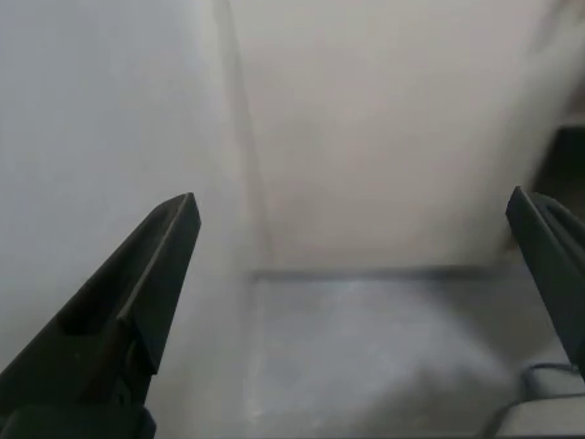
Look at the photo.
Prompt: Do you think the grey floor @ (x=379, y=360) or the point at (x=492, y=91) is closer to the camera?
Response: point at (x=492, y=91)

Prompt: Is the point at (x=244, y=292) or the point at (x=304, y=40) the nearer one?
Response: point at (x=304, y=40)

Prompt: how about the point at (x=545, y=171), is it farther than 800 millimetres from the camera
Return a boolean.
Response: false

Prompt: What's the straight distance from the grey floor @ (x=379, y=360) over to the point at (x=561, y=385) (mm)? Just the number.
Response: 305

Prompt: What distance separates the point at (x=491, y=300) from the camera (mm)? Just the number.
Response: 784

